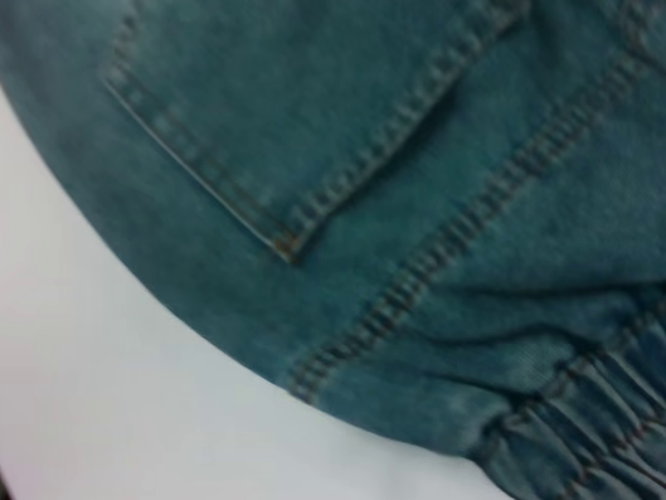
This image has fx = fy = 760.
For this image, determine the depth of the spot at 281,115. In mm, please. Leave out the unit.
257
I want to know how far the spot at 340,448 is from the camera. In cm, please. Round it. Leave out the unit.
24
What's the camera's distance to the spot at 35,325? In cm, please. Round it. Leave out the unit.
29
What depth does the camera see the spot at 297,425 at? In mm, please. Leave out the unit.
246
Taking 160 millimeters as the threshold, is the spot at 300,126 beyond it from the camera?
Yep
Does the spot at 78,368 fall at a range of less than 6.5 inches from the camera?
Nope
